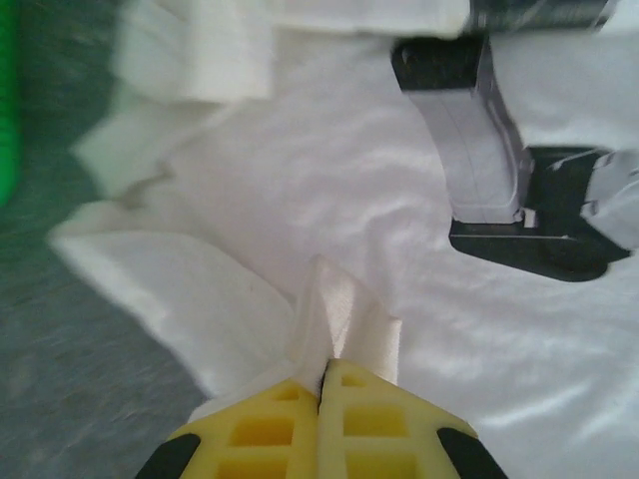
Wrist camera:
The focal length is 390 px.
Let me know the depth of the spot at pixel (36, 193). Approx. 21.1 centimetres
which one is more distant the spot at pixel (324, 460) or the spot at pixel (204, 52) The spot at pixel (204, 52)
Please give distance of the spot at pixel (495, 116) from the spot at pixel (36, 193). Approx. 24.0 centimetres
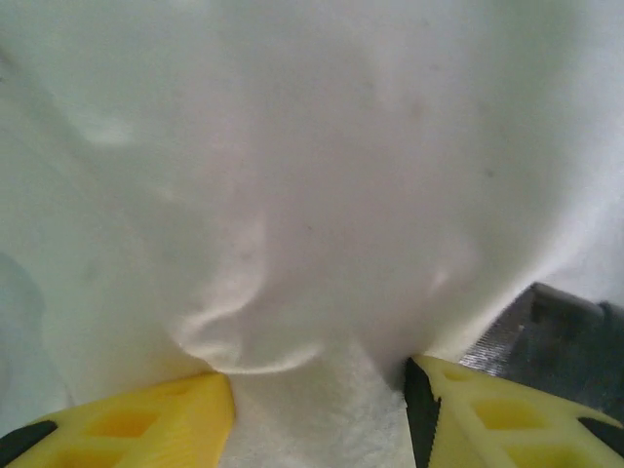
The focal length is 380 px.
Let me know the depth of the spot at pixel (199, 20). Approx. 7.5 centimetres
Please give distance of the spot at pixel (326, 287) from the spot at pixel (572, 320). Approx. 6.1 centimetres
